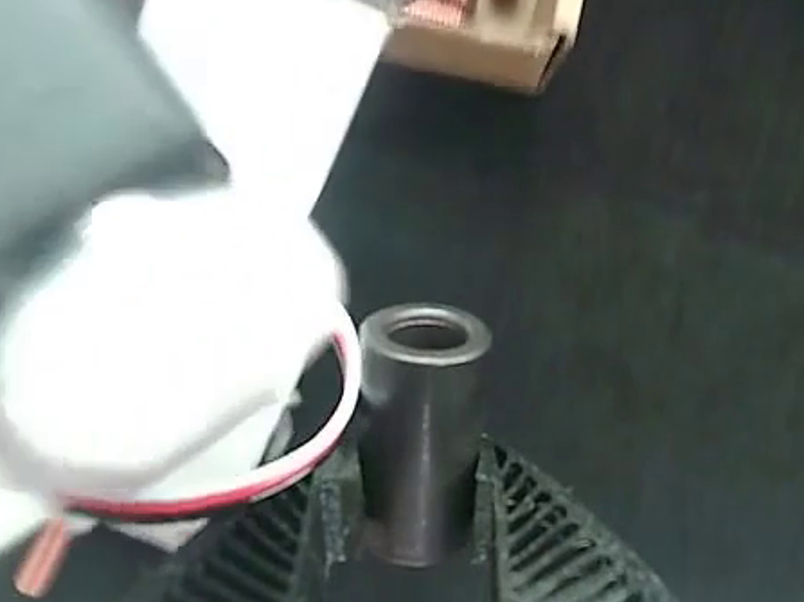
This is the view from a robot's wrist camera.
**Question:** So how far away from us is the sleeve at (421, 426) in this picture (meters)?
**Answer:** Estimated at 0.12 meters.

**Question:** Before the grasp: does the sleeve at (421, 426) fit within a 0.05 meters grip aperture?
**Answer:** Yes.

